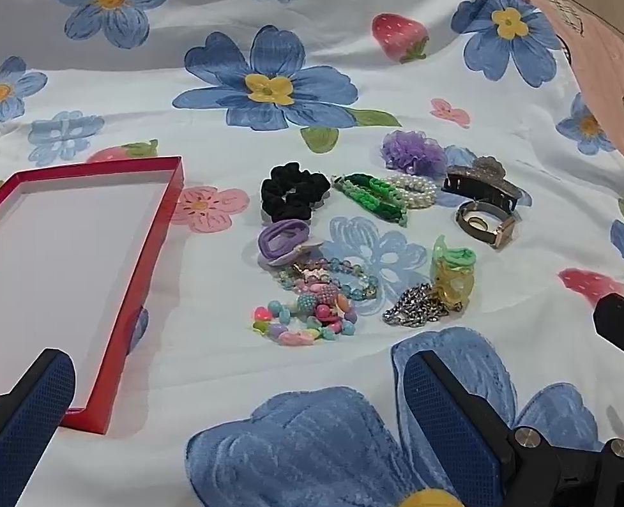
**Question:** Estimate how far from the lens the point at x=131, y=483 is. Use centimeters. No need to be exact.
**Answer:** 14 centimeters

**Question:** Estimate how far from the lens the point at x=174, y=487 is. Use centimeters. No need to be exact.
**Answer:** 14 centimeters

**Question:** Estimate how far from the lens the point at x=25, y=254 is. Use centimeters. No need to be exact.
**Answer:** 28 centimeters

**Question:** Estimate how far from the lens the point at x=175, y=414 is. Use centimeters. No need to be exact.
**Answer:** 19 centimeters

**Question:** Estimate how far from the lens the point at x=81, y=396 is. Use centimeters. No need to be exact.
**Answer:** 19 centimeters

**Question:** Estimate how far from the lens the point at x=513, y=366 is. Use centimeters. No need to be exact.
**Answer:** 24 centimeters

